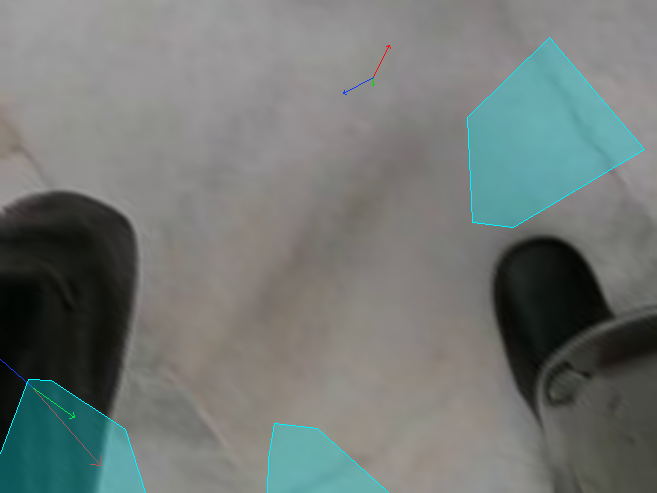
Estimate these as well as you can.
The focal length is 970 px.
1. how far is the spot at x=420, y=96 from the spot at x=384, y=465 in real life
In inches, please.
9.7
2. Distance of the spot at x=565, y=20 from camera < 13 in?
No.
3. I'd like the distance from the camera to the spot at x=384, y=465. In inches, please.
26.1
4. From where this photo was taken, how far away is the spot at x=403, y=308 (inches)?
25.6
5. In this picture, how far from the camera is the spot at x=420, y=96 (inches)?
24.9
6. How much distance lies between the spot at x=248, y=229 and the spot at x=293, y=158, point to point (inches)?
2.2
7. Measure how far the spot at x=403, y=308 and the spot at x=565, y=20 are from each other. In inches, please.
8.5
